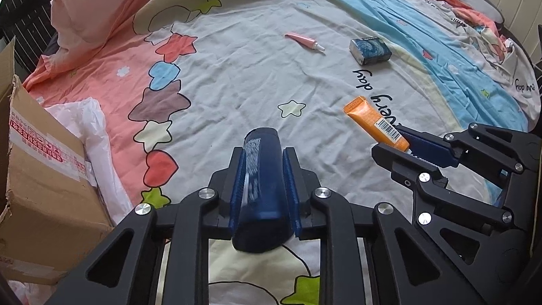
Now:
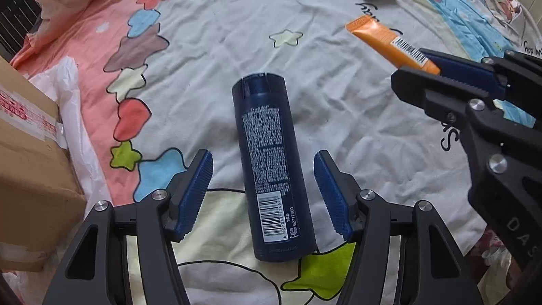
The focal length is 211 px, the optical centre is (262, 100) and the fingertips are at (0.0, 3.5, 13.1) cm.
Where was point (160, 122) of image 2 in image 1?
[186, 175]
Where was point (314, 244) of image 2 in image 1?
[306, 269]
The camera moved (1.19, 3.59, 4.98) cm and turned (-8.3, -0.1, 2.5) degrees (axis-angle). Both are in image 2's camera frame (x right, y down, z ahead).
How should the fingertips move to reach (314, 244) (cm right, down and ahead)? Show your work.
Match in image 1: (306, 269)
Lens distortion: too large to triangulate
Depth by eye: about 11.1 cm
Right of the camera: about 3.4 cm
Down from the camera: about 9.3 cm
Offset = (right, down, depth) - fingertips = (3.4, 9.3, 11.1) - (0.0, 3.5, 13.1) = (3.4, 5.8, -2.0) cm
If I closed now, would that point be between the fingertips? no
